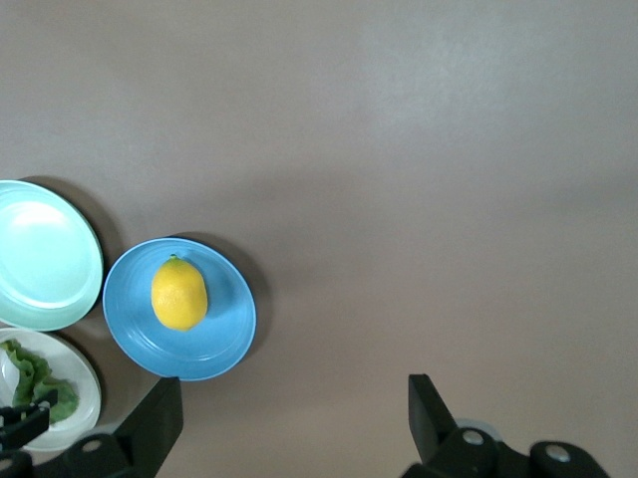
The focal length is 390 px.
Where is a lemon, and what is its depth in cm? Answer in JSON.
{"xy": [177, 289], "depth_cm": 44.2}
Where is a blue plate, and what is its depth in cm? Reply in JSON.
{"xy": [202, 353], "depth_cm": 51.6}
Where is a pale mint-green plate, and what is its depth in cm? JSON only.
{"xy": [52, 269], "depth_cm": 49.7}
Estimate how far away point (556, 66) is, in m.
0.406
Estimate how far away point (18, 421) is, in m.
0.480
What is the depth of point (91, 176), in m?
0.472
